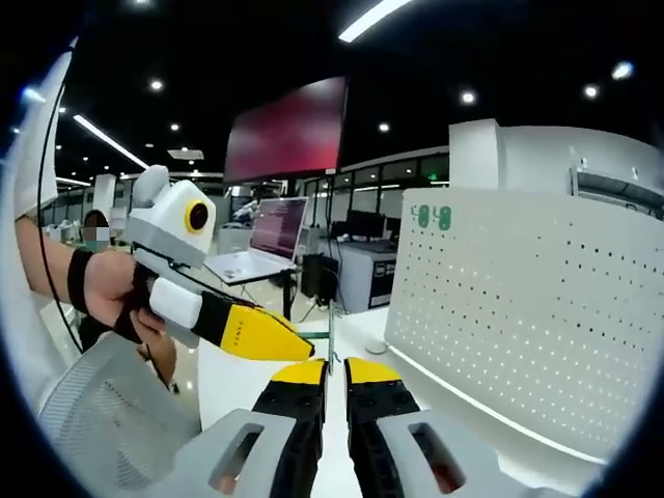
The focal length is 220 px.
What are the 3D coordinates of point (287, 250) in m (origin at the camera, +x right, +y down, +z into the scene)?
(-0.167, -0.020, 0.759)

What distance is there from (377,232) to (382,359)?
2.878 meters

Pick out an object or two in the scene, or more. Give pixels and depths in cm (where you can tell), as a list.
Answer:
- laptop (259, 249): 88.7 cm
- red screen (285, 130): 64.5 cm
- hook (331, 330)
- white perforated mounting plate (519, 301): 23.7 cm

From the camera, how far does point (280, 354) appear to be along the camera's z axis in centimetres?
10.6

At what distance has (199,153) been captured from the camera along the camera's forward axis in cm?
414.8

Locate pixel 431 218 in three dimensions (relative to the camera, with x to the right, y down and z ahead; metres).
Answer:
(0.184, -0.073, 0.392)

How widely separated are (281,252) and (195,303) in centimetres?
69.5

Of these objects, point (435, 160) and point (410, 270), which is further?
point (435, 160)

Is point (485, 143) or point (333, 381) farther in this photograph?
point (485, 143)

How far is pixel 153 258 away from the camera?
0.106 metres

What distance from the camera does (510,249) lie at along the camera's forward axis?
0.829 feet

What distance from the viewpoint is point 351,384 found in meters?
0.079

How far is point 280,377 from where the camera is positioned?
8.1 centimetres

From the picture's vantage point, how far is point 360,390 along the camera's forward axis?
0.074 meters

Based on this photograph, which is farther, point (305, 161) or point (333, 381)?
point (305, 161)

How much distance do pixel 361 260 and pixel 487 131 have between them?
2276 mm

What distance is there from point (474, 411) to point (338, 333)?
388 mm

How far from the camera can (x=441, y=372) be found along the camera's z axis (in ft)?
1.160
